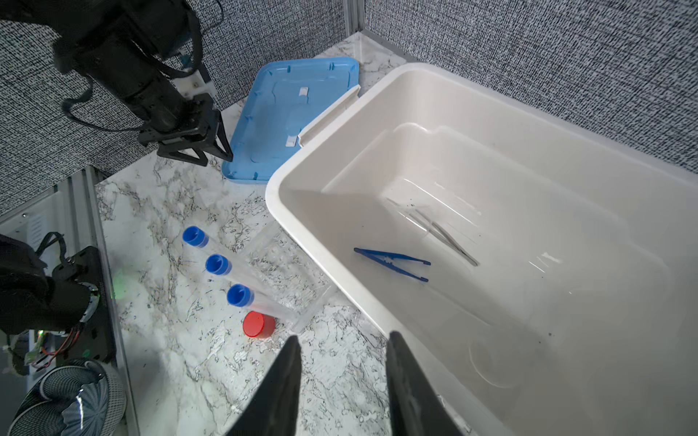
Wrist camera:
Prompt: How much more must the gripper move forward for its fingers to be level with the silver tweezers at 454,247, in millimeters? Leave out the unit.
Response: 225

Prompt: teleop check: sideways distance from claw to the silver tweezers at 454,247, in millimeters? Leave out the unit. Use signs: + is right.
Response: +169

Prompt: How far ahead of the fingertips is the dark blue tweezers at 378,254, measured along the gripper's pointing direction, in millimeters? Leave out the unit.
Response: 228

Prompt: Quick one: lateral offset from the jaws to the dark blue tweezers at 378,254, in millimeters? Leave out the unit. Use signs: + is right.
Response: +61

